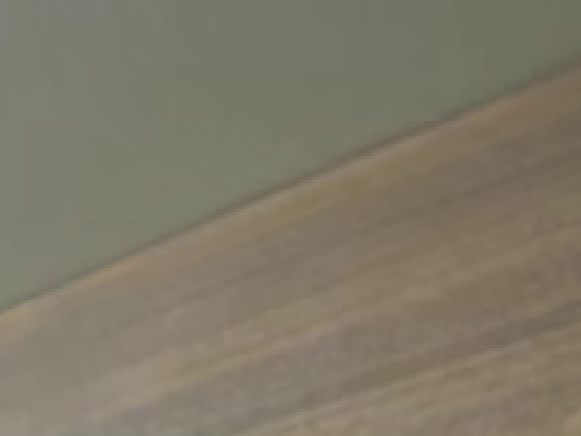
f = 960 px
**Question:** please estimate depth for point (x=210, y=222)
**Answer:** approx. 66.2 centimetres

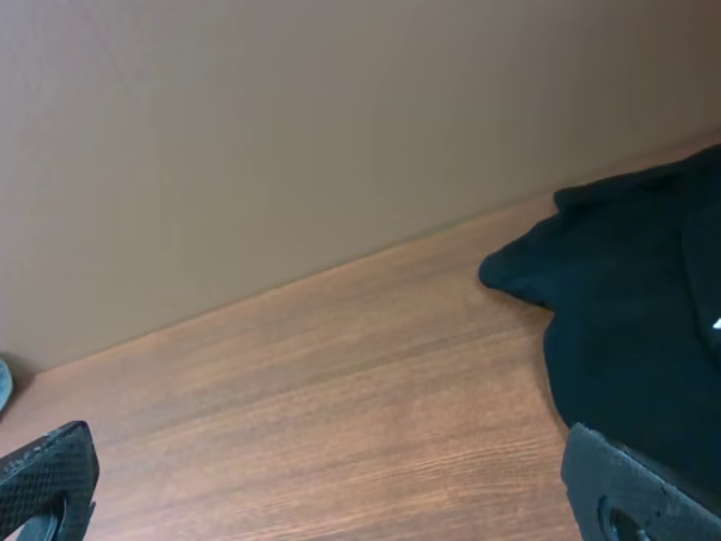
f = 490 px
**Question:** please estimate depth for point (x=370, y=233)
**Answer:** approx. 61.9 centimetres

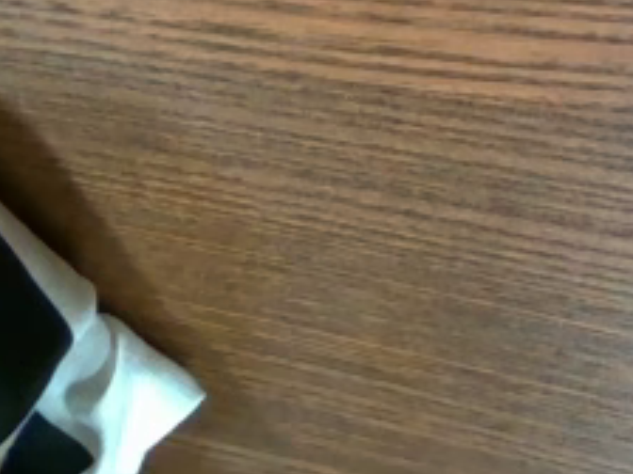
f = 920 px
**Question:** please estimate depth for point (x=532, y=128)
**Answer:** approx. 15.9 centimetres

